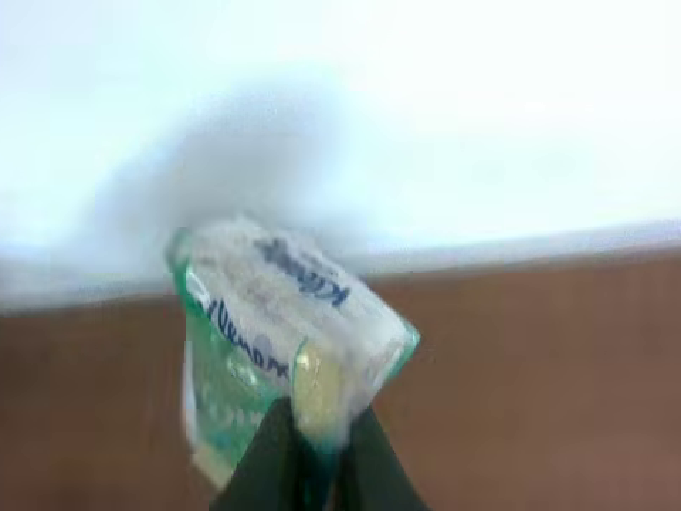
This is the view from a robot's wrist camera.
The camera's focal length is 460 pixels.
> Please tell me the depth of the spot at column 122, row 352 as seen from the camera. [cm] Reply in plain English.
Depth: 37.7 centimetres.
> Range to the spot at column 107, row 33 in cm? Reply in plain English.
I'd say 21.9 centimetres.
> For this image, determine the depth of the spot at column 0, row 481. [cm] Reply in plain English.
I'd estimate 34.5 centimetres.
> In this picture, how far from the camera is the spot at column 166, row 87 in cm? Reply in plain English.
Around 24.5 centimetres.
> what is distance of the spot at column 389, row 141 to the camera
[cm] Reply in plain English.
Roughly 27.6 centimetres.
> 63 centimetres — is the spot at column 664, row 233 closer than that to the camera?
yes
